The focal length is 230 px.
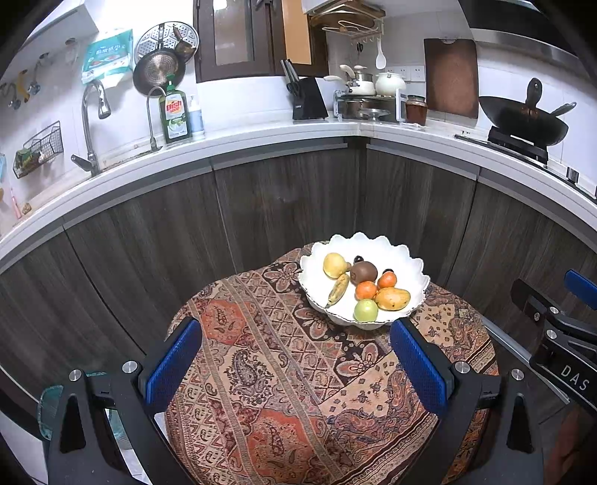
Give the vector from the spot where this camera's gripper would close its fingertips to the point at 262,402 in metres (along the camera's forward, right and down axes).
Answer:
(0.175, -0.052, 0.201)

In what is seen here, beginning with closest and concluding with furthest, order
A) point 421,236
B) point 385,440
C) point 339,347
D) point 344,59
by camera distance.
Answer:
point 385,440 < point 339,347 < point 421,236 < point 344,59

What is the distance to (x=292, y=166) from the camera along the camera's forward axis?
0.57 m

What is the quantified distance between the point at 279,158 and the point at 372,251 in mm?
335

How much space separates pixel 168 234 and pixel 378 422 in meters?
0.57

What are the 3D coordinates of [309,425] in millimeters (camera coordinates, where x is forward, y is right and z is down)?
(272, 20, 258)

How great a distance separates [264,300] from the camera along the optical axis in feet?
1.65

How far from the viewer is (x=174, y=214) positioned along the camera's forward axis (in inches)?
18.61

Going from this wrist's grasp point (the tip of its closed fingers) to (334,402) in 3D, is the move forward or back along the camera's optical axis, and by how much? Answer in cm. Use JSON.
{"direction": "forward", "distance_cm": 17.4}

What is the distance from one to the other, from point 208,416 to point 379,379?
0.29m

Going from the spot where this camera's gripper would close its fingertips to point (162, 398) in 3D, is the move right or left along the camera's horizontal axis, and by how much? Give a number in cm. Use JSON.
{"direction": "left", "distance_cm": 5.0}

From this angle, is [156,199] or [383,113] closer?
[156,199]

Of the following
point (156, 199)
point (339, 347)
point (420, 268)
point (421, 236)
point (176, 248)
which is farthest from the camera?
point (421, 236)

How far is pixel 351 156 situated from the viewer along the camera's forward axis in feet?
2.15

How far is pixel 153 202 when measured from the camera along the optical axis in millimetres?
430

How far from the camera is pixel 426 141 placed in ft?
1.39

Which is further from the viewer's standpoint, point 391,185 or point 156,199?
point 391,185

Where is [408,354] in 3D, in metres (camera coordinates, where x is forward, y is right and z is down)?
(0.088, 0.051, 0.046)

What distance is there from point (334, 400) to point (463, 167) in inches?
20.72

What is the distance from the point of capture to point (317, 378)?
34.6 centimetres

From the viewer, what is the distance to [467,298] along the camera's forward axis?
47.4cm

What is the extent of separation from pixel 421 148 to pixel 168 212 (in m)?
0.62

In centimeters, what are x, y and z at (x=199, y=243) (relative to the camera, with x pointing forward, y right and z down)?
(54.1, -24.3, -2.5)

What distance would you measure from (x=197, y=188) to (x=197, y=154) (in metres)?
0.08

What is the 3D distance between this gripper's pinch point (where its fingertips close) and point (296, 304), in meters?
0.37

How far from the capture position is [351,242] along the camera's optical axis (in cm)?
57.9
